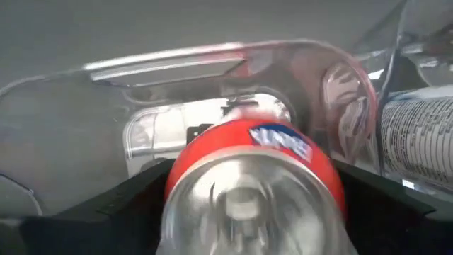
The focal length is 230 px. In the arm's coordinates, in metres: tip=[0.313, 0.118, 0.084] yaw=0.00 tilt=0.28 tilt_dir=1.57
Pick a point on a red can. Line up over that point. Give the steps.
Red can: pixel (255, 180)
Where the gripper would land: (249, 169)
Gap right in the picture ≈ -0.002 m
Gap up in the picture ≈ 0.006 m (measured in the arm's xy plane; from this camera angle, the point appears below the landing spot)
Picture right, in the arm's axes = (cos(yaw), sin(yaw)) = (cos(0.00), sin(0.00)) = (1.000, 0.000)
Picture up, in the arm's axes = (-sin(yaw), cos(yaw)) = (0.000, 1.000)
Move = gap right × picture right + gap up × picture up = -0.002 × (1.000, 0.000) + 0.006 × (0.000, 1.000) = (-0.002, 0.006) m
New position = tip + move = (0.313, 0.118) + (-0.002, 0.006) = (0.311, 0.124) m
Length of the move = √((-0.002)² + 0.006²) = 0.006 m
Already lined up (within 0.02 m)? 0.006 < 0.02, so yes
